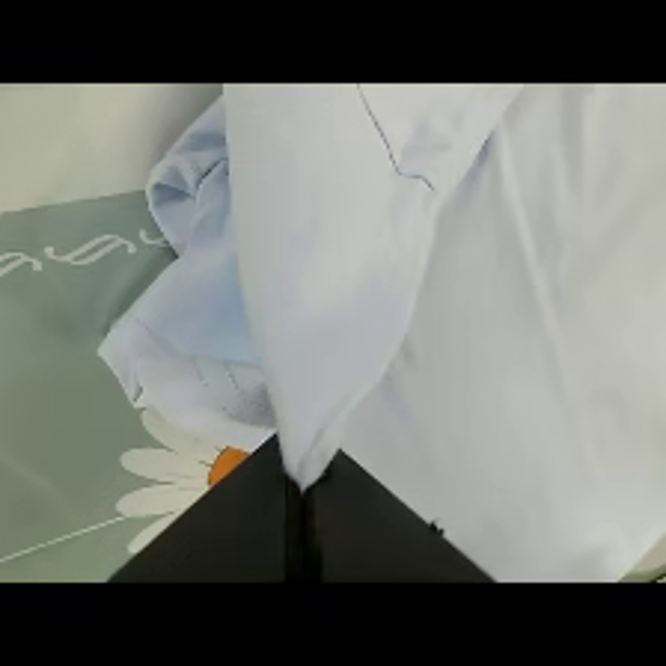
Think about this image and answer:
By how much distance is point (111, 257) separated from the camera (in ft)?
0.89

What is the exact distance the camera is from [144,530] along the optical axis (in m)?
0.31

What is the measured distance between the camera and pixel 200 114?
27.2 cm

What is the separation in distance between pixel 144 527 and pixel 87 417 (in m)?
0.06

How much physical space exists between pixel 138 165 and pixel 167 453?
0.391ft

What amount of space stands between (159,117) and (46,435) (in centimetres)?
12.9

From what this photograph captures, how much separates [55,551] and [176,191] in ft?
0.50

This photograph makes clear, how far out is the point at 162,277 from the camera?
0.886ft

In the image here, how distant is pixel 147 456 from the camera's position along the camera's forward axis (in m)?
0.30

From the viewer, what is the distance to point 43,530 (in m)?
0.29

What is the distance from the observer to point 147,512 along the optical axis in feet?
1.00

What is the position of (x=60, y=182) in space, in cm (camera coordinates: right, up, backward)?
(-8.9, 5.8, -25.5)

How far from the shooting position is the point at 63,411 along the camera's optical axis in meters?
0.28

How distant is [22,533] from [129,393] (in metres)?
0.07

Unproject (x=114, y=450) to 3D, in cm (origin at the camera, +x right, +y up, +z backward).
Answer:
(-8.0, -4.3, -29.2)

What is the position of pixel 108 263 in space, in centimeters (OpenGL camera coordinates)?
(-7.6, 3.1, -27.1)

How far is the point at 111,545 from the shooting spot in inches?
11.89

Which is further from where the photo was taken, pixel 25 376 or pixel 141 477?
pixel 141 477

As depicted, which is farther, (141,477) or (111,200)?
(141,477)

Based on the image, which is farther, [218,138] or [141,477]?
[141,477]

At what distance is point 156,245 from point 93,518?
11.6 centimetres
